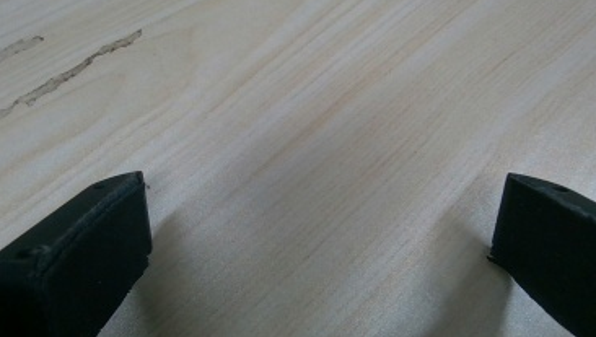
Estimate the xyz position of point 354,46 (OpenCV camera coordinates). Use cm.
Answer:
(2.2, -4.7, 13.6)

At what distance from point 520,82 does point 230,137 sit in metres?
0.107

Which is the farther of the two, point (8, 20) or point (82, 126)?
point (8, 20)

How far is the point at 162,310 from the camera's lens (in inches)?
3.79

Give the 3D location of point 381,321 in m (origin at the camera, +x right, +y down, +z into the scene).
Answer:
(0.022, 0.041, 0.096)

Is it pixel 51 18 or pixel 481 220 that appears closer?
pixel 481 220

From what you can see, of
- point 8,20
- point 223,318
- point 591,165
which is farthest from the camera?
point 8,20

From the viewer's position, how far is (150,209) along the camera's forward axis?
0.107 metres

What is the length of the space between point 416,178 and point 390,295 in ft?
0.122

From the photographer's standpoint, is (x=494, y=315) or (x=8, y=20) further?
(x=8, y=20)

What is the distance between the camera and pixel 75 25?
13.9 cm

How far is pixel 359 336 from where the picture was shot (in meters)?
0.094

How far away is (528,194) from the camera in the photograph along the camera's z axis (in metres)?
0.074

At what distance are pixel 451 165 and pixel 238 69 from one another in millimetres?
82

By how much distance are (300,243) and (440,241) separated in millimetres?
41

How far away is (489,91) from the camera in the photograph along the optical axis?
0.419 ft

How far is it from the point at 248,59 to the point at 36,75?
0.260 feet

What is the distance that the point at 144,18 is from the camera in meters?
0.141

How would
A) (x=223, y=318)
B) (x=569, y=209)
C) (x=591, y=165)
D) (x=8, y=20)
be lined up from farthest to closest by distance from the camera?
(x=8, y=20) → (x=591, y=165) → (x=223, y=318) → (x=569, y=209)

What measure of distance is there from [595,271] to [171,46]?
0.459ft

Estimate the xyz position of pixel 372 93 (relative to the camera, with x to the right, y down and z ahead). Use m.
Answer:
(0.026, -0.027, 0.127)

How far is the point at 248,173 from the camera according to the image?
11.3cm

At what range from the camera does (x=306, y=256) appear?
10.3 cm
